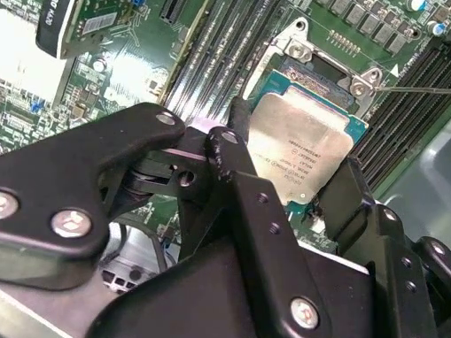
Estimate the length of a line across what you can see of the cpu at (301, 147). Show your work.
Real span ≈ 4.2 cm
Edges: (251, 114), (336, 170)
Span in pixels = √((336 - 251)² + (170 - 114)²) = 102 px
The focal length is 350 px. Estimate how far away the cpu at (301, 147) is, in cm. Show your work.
Depth = focal length × real span / span in pixels = 350 × 4.2 / 102 = 14.4 cm
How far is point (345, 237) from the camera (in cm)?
12.6
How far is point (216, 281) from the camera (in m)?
0.067
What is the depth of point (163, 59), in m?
0.216
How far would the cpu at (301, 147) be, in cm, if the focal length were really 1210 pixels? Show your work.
Depth = focal length × real span / span in pixels = 1210 × 4.2 / 102 = 49.8 cm
